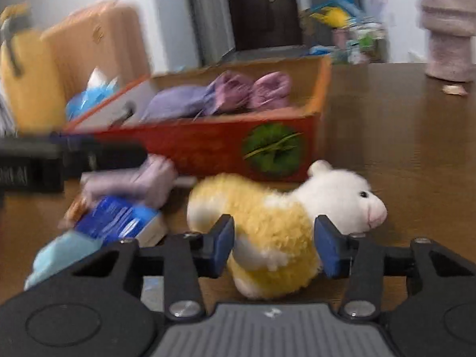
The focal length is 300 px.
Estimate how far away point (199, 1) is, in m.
3.593
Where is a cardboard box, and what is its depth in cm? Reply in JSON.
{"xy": [274, 145], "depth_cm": 26.8}
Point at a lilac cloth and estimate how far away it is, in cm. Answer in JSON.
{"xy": [272, 91], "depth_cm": 43.8}
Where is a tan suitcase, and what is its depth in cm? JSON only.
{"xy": [103, 35], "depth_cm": 54.1}
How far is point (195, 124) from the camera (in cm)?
27.3
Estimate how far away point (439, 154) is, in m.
0.295
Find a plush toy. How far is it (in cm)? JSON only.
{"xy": [274, 260], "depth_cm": 12.8}
